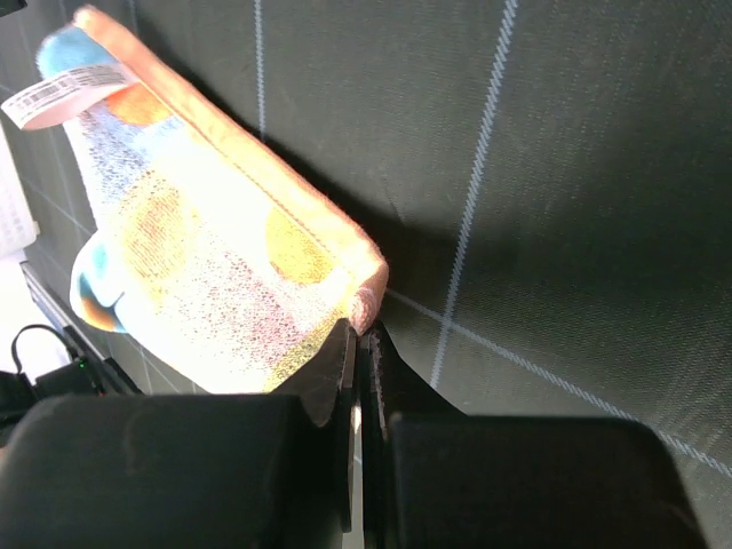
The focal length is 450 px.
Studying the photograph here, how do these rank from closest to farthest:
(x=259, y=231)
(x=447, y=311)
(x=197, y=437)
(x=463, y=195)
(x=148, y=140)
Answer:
(x=197, y=437)
(x=463, y=195)
(x=447, y=311)
(x=259, y=231)
(x=148, y=140)

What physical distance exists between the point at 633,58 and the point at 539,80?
21mm

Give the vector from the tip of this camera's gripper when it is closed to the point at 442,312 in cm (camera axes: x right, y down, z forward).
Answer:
(2.9, -0.4, 1.1)

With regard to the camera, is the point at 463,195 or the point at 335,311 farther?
the point at 335,311

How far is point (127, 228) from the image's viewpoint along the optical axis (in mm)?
202

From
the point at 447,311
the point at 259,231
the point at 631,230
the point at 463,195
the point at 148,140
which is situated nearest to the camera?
the point at 631,230

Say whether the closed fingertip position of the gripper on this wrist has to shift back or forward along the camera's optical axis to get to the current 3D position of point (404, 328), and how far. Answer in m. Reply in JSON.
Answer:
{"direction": "forward", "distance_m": 0.027}

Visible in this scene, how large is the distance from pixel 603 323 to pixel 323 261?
0.093 metres

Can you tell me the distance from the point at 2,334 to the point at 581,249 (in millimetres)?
980

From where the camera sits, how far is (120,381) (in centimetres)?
52.3

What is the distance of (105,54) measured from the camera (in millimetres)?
205

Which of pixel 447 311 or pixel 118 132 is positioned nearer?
pixel 447 311

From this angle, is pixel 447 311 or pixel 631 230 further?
pixel 447 311

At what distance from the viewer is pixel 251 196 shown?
181mm

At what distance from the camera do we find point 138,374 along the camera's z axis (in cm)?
48.3

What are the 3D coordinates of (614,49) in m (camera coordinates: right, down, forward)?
(0.055, -0.050, 0.098)

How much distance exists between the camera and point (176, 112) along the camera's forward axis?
0.195m

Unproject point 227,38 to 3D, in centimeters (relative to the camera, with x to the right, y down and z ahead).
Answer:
(-5.9, -9.9, 18.7)

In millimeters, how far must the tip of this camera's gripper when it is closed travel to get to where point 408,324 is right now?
31

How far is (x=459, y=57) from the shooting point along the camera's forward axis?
123mm

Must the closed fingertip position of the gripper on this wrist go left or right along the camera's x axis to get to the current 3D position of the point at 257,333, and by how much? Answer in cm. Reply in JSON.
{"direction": "left", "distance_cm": 4.0}

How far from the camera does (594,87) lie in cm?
10.4

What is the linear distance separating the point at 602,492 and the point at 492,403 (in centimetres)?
13.5

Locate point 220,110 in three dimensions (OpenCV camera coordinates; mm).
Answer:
(-65, -72, 195)

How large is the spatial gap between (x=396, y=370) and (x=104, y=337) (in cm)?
54.9

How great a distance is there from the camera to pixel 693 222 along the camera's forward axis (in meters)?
0.100

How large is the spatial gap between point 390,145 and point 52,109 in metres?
0.154
